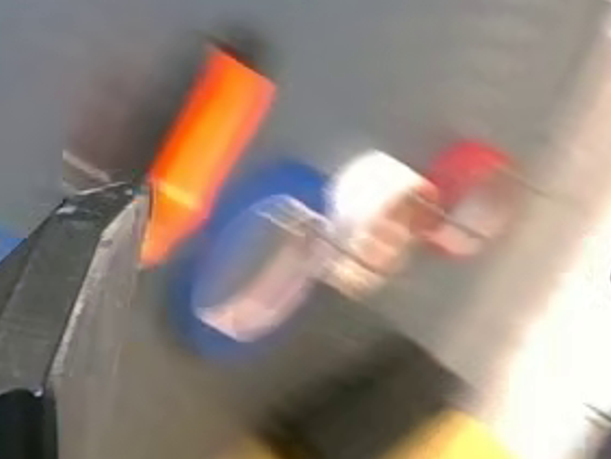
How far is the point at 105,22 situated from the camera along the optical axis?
29.0 cm

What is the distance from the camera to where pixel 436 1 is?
0.47 metres

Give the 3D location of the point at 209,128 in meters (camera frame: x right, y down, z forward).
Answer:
(-0.036, -0.037, 0.317)

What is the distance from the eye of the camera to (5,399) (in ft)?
0.26

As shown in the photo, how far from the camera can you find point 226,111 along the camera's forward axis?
31.4 centimetres

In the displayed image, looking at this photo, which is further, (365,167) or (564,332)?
(564,332)

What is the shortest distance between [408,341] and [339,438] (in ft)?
0.45

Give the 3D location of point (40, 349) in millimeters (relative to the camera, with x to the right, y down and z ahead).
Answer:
(-26, 12, 84)

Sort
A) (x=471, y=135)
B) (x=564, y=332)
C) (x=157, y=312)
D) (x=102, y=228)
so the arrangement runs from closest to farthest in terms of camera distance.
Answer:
(x=102, y=228) < (x=157, y=312) < (x=471, y=135) < (x=564, y=332)

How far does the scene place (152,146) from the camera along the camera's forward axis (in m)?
0.34

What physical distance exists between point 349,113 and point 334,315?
0.17m

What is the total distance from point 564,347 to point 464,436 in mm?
386

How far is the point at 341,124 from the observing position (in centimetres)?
45.4

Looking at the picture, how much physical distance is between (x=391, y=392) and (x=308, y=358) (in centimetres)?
14.0

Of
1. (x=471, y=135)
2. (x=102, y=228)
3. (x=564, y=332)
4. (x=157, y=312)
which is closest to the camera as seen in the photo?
(x=102, y=228)

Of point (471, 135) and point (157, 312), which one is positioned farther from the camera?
point (471, 135)

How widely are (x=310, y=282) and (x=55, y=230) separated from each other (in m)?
0.41

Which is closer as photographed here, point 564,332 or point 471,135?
point 471,135

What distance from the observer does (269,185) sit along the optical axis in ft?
1.40

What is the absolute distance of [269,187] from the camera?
426 mm

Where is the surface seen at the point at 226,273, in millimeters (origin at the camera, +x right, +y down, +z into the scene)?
(-40, 23, 436)

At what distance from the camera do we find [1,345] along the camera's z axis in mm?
84

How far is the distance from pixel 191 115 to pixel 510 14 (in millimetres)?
321
